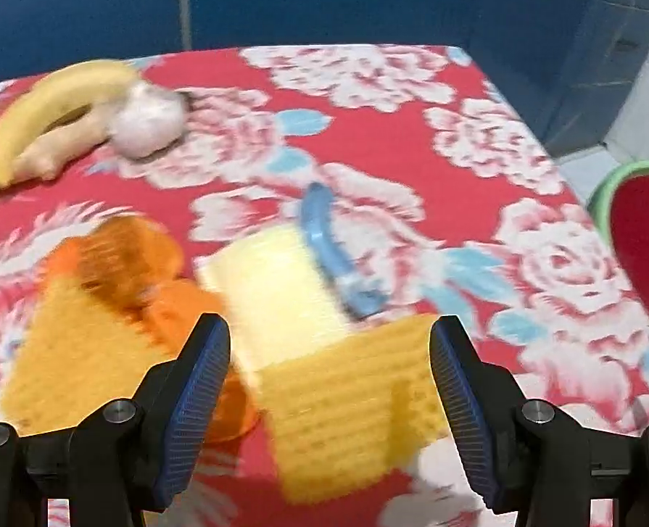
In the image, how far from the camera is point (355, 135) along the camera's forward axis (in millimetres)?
301

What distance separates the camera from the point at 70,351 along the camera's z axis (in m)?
0.150

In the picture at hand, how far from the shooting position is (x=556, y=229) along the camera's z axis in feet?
0.874

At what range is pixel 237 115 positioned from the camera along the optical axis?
30.3cm

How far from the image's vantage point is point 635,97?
104.8 centimetres

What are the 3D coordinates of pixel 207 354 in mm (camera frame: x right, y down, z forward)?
(-27, 22, 102)

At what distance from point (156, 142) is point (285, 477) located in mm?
208

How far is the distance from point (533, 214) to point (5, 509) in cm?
30.1

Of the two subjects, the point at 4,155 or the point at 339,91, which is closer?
the point at 4,155

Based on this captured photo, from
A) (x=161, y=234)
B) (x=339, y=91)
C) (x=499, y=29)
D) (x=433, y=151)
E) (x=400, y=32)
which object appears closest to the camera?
(x=161, y=234)

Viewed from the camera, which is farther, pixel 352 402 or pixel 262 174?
pixel 262 174

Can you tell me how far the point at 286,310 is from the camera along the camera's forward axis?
195mm

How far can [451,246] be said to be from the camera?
0.825 ft

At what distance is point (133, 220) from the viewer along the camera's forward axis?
6.56 inches

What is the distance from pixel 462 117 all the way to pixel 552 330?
187mm

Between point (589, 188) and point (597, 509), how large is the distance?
1.172 meters

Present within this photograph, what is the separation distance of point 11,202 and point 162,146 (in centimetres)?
11.1

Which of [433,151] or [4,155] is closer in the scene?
[4,155]

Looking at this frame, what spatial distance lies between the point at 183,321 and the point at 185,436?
0.089 meters

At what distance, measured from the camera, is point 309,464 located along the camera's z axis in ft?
0.518

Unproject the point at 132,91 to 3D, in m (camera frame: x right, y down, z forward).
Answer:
(-0.124, -0.106, 0.252)

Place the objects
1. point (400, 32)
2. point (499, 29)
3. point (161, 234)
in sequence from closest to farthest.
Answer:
point (161, 234) → point (400, 32) → point (499, 29)

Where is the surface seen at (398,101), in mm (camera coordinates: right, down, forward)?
(58, -126, 332)
